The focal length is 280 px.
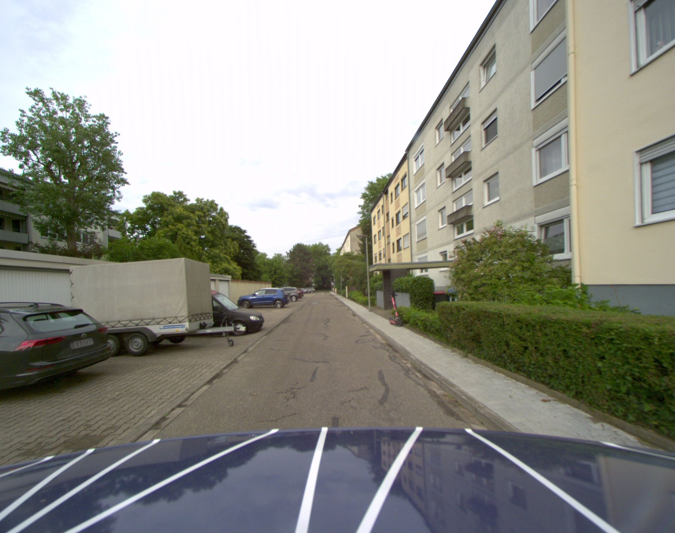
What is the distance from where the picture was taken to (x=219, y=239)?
117ft

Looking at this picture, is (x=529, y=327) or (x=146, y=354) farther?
(x=146, y=354)

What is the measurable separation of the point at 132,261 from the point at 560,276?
85.0 ft

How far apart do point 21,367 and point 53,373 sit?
0.38m

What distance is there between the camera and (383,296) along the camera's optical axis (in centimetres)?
1674

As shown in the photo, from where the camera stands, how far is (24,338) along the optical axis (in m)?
4.01

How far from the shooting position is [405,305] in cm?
1227

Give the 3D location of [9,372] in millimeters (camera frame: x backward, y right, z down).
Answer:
(-3726, -4759, 1526)

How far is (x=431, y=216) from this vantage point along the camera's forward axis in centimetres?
2032

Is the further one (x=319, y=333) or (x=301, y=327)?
(x=301, y=327)

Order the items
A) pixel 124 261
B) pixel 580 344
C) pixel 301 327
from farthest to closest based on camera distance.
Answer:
pixel 124 261
pixel 301 327
pixel 580 344

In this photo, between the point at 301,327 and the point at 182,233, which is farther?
the point at 182,233

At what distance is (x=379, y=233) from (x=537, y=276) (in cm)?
3255

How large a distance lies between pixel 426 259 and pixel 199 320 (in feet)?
57.3

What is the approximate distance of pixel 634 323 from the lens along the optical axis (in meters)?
5.13

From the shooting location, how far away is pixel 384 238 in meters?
35.4

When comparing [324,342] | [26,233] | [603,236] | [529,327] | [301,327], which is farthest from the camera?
[26,233]

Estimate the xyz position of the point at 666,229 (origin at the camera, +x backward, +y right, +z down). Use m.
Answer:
(-4.93, 5.40, -0.59)

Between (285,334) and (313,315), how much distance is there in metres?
5.78

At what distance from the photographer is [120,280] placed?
698cm

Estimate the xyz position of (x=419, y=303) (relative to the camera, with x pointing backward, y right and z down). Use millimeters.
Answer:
(-11154, 3187, 1479)

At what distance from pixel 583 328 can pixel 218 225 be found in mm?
36746

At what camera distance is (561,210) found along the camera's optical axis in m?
9.48
